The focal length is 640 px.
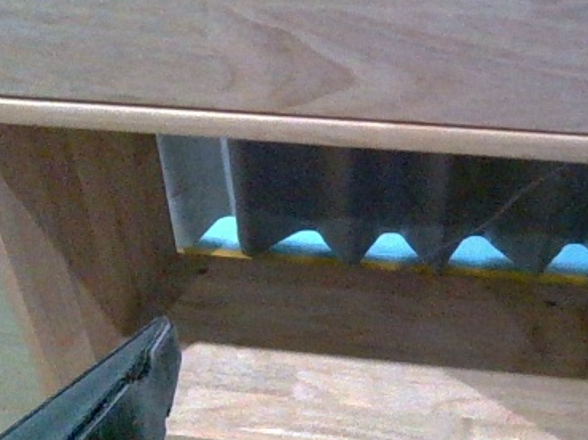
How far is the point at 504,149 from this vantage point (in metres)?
0.399

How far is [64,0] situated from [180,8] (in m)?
0.077

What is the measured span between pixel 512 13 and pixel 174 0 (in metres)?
0.204

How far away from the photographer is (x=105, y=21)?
418mm

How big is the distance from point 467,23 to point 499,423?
0.443 meters

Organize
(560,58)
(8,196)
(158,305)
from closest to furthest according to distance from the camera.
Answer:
(560,58)
(8,196)
(158,305)

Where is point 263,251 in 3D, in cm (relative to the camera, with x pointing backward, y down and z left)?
(-95.3, 4.6, 4.3)

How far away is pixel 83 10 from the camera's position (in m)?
0.418

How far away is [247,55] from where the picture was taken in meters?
0.406

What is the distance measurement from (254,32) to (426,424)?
0.443 metres

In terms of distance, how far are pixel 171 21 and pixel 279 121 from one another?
9.1 cm

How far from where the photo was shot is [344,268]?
2.970ft

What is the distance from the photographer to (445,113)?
0.395 meters

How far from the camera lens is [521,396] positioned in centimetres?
66.4

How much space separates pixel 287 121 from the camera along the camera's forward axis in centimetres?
42.4

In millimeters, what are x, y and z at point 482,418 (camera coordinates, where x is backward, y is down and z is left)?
(-647, 208, -196)

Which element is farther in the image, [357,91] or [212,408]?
[212,408]

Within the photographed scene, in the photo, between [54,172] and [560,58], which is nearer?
[560,58]

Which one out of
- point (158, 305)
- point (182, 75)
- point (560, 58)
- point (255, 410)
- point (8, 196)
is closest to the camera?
point (560, 58)

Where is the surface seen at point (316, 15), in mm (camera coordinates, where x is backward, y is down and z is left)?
(-381, -123, -14)

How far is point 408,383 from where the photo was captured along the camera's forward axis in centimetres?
69.7

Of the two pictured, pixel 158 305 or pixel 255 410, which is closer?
pixel 255 410

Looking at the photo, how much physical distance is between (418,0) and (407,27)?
0.056ft
